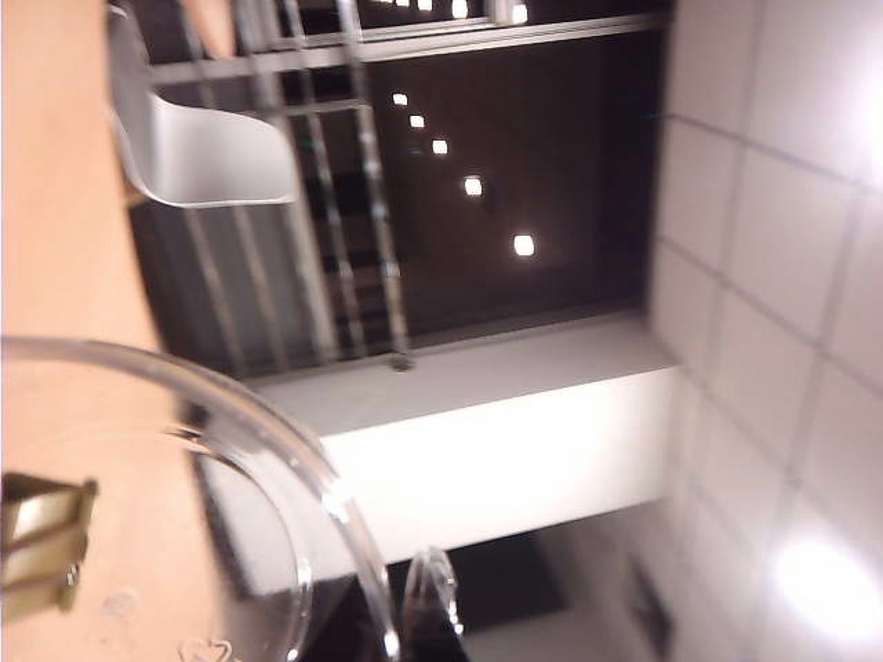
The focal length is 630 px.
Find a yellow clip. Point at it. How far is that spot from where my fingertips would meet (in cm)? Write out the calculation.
Where the fingertips would meet: at (390, 573), depth ≈ 9.6 cm
Yellow clip: at (42, 545), depth ≈ 13.4 cm
Forward = object depth − fingertip depth = 13.4 − 9.6 = 3.8 cm
Right of the fingertips ≈ -7.8 cm
Down from the fingertips ≈ 0.9 cm
Total distance = √(forward² + right² + down²) = √(3.8² + (-7.8)² + 0.9²) = 8.7 cm
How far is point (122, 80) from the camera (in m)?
1.631
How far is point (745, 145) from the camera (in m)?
2.289
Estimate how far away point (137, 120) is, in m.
1.704
